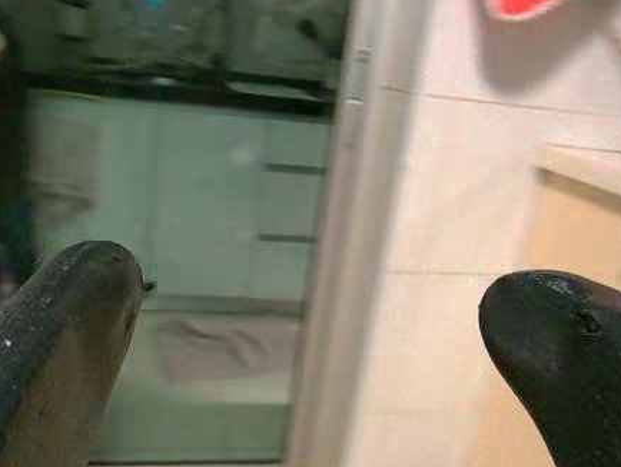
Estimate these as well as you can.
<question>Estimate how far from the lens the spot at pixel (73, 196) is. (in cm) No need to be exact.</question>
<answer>I'd say 96 cm.</answer>
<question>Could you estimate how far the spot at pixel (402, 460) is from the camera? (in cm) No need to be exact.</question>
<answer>I'd estimate 101 cm.</answer>
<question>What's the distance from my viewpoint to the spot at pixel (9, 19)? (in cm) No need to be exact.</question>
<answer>It's roughly 83 cm from the lens.</answer>
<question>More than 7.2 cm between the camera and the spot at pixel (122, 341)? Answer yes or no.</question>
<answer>Yes.</answer>
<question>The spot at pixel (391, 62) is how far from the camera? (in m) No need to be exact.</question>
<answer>About 0.88 m.</answer>
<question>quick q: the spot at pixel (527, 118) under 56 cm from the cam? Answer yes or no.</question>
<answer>No.</answer>
